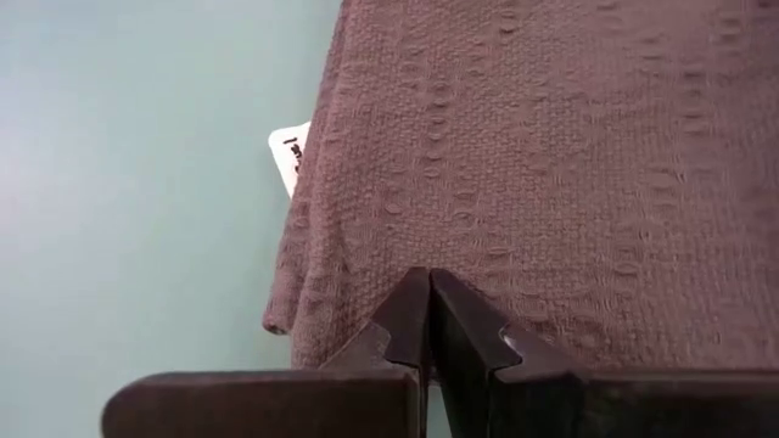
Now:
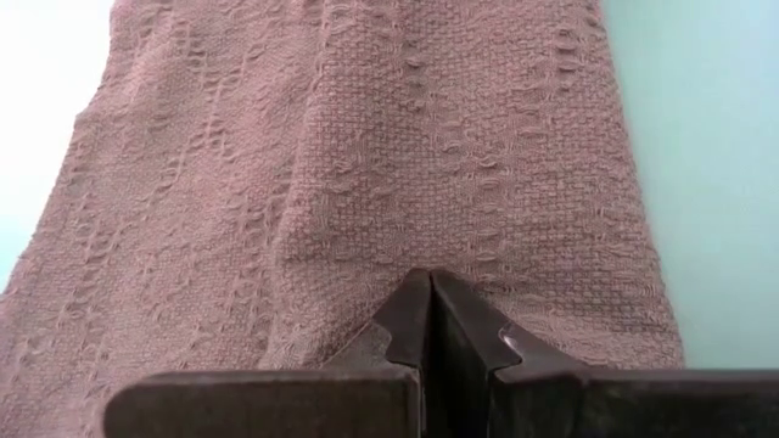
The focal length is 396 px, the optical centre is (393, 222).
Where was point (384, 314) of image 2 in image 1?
on the gripper
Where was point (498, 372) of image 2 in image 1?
on the gripper
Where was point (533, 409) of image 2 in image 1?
on the gripper
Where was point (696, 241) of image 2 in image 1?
out of view
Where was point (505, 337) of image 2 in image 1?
on the gripper
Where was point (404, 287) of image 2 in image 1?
on the gripper
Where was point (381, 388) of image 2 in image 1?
on the gripper
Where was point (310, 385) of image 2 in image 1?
on the gripper
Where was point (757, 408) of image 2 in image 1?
on the gripper
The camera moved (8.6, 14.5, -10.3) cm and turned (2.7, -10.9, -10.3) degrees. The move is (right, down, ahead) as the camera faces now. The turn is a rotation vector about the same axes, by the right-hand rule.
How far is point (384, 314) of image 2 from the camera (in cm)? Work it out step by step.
Match in image 1: it moves with the camera, so can't triangulate
Estimated depth ~ 7.9 cm
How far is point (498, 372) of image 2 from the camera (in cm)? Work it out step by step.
Match in image 1: it moves with the camera, so can't triangulate
Estimated depth ~ 5.8 cm
